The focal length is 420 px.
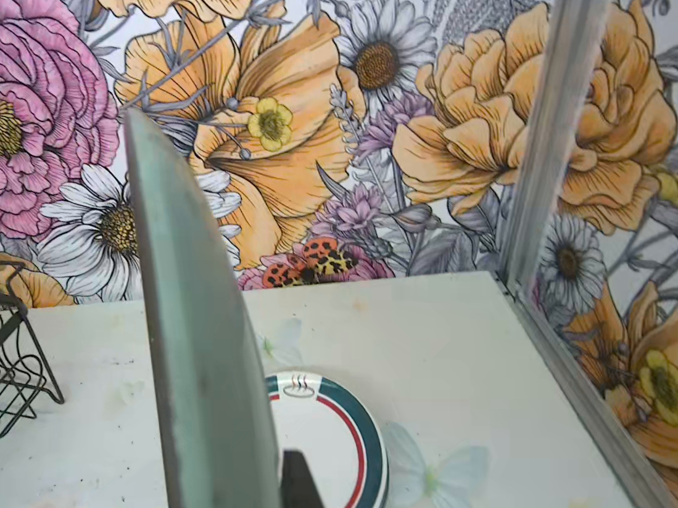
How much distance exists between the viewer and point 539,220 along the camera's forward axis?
0.634 m

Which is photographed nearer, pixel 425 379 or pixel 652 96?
pixel 652 96

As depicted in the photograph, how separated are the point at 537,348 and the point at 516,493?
0.616 ft

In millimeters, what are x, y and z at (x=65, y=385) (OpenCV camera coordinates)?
(-373, 168, 510)

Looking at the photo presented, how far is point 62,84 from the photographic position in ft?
1.494

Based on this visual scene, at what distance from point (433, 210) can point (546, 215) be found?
14.3 centimetres

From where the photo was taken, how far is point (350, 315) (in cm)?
60.8

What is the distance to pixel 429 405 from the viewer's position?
50.1 cm

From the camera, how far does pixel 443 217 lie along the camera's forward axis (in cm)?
65.1

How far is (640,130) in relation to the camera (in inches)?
18.38

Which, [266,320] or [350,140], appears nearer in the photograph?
[350,140]

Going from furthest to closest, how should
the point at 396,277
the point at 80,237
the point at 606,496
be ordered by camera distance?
the point at 396,277
the point at 80,237
the point at 606,496

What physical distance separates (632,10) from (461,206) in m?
0.268

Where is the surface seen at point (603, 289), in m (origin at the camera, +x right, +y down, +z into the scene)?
(0.293, 0.036, 0.545)

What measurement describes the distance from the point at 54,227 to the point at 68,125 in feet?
0.524

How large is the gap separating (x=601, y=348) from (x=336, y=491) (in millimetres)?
362

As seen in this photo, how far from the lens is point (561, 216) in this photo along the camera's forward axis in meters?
0.605

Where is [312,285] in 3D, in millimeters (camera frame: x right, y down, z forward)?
(-48, 46, 657)

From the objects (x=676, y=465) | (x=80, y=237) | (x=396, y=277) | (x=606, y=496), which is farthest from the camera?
(x=396, y=277)

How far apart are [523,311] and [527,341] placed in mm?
100

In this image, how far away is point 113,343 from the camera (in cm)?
56.7

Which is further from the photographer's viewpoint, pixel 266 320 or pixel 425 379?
pixel 266 320

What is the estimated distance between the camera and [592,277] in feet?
1.838
